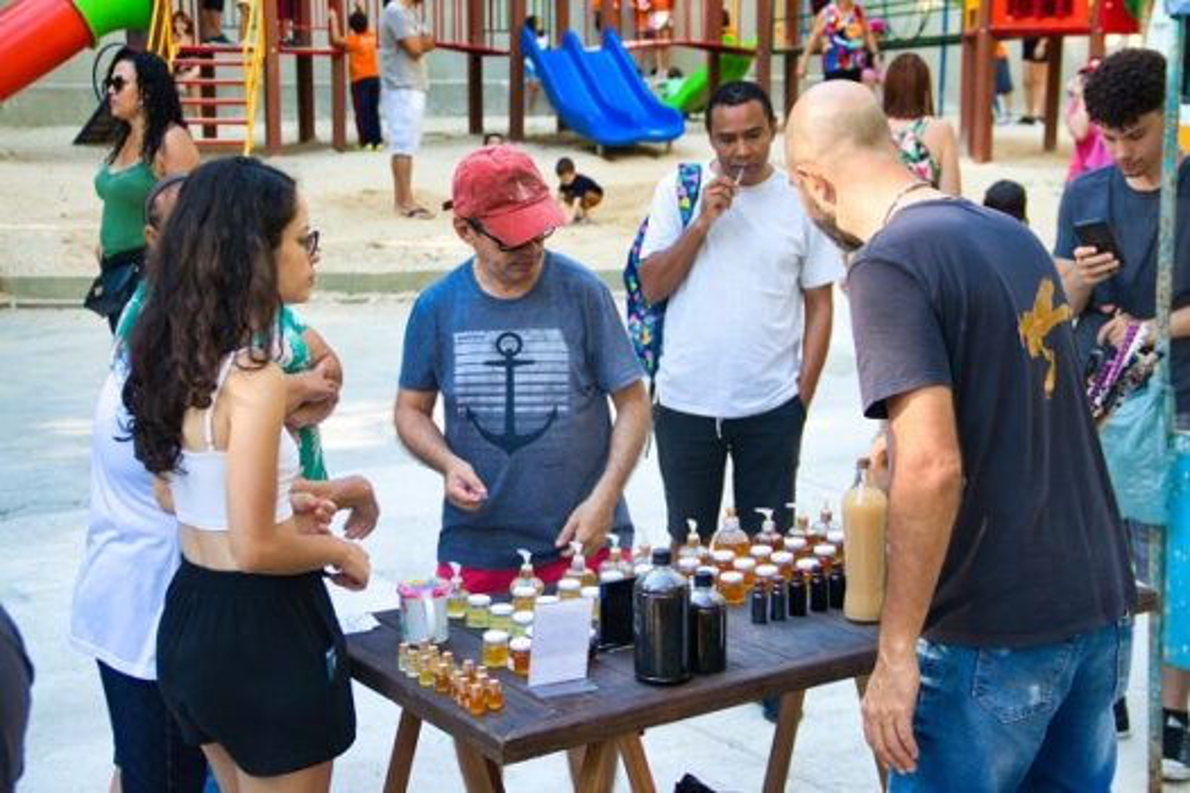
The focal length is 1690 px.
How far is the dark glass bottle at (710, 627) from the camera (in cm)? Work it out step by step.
Endpoints: (708, 568), (708, 675)
Actual size ≈ 19.9 cm
Size in the image = 675 - 568 = 107 px
Depth = focal length * actual size / size in the image = 1690 * 19.9 / 107 = 314.3 cm
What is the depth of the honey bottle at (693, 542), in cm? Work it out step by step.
Endpoints: (695, 520), (681, 568)
Actual size ≈ 11.0 cm
Size in the image = sqrt((695 - 681)^2 + (568 - 520)^2) = 50 px
Depth = focal length * actual size / size in the image = 1690 * 11.0 / 50 = 371.8 cm
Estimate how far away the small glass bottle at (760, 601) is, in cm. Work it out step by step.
Endpoints: (759, 577), (759, 624)
Actual size ≈ 9.6 cm
Size in the image = 624 - 577 = 47 px
Depth = focal length * actual size / size in the image = 1690 * 9.6 / 47 = 345.2 cm
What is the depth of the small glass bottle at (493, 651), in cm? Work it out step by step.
Endpoints: (495, 629), (495, 669)
Actual size ≈ 7.4 cm
Size in the image = 669 - 629 = 40 px
Depth = focal length * actual size / size in the image = 1690 * 7.4 / 40 = 312.6 cm
